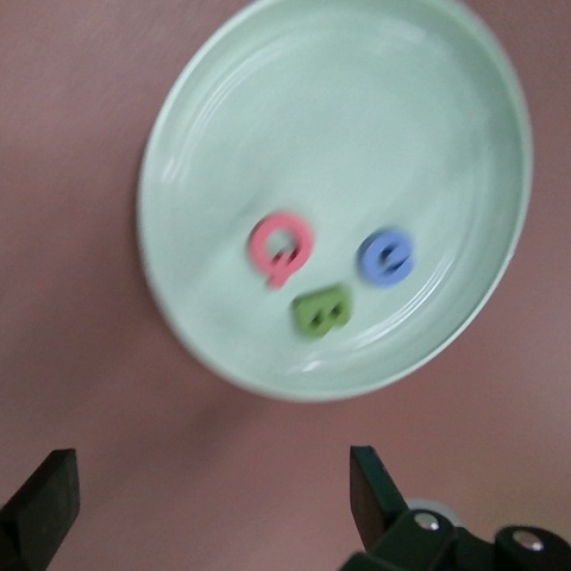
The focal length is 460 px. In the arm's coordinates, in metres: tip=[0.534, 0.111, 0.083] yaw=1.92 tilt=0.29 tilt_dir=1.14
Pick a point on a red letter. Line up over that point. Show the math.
Red letter: pixel (278, 249)
Going straight down, the gripper lands at: (186, 348)
Error right in the picture ≈ 0.049 m
Error up in the picture ≈ 0.051 m
Picture right, in the arm's axes = (cos(yaw), sin(yaw)) = (cos(1.92), sin(1.92)) = (-0.342, 0.940)
Picture up, in the arm's axes = (-sin(yaw), cos(yaw)) = (-0.940, -0.342)
Move = error right * picture right + error up * picture up = 0.049 * (-0.342, 0.940) + 0.051 * (-0.940, -0.342) = (-0.065, 0.029) m
Goal = tip + move = (0.534, 0.111) + (-0.065, 0.029) = (0.469, 0.140) m
Distance to move = sqrt((-0.065)^2 + 0.029^2) = 0.071 m
Lined up before the move (within 0.02 m)? 0.071 >= 0.02, so no
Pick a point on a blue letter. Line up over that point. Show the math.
Blue letter: pixel (386, 256)
Going straight down, the gripper lands at: (186, 348)
Error right in the picture ≈ 0.110 m
Error up in the picture ≈ 0.044 m
Picture right, in the arm's axes = (cos(yaw), sin(yaw)) = (cos(1.92), sin(1.92)) = (-0.342, 0.940)
Picture up, in the arm's axes = (-sin(yaw), cos(yaw)) = (-0.940, -0.342)
Move = error right * picture right + error up * picture up = 0.110 * (-0.342, 0.940) + 0.044 * (-0.940, -0.342) = (-0.079, 0.088) m
Goal = tip + move = (0.534, 0.111) + (-0.079, 0.088) = (0.455, 0.199) m
Distance to move = sqrt((-0.079)^2 + 0.088^2) = 0.118 m
Lined up before the move (within 0.02 m)? 0.118 >= 0.02, so no
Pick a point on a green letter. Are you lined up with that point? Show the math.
Green letter: pixel (321, 311)
Going straight down, the gripper lands at: (186, 348)
Error right in the picture ≈ 0.072 m
Error up in the picture ≈ 0.017 m
Picture right, in the arm's axes = (cos(yaw), sin(yaw)) = (cos(1.92), sin(1.92)) = (-0.342, 0.940)
Picture up, in the arm's axes = (-sin(yaw), cos(yaw)) = (-0.940, -0.342)
Move = error right * picture right + error up * picture up = 0.072 * (-0.342, 0.940) + 0.017 * (-0.940, -0.342) = (-0.041, 0.062) m
Goal = tip + move = (0.534, 0.111) + (-0.041, 0.062) = (0.493, 0.173) m
Distance to move = sqrt((-0.041)^2 + 0.062^2) = 0.074 m
Lined up (within 0.02 m)? 0.074 >= 0.02, so no
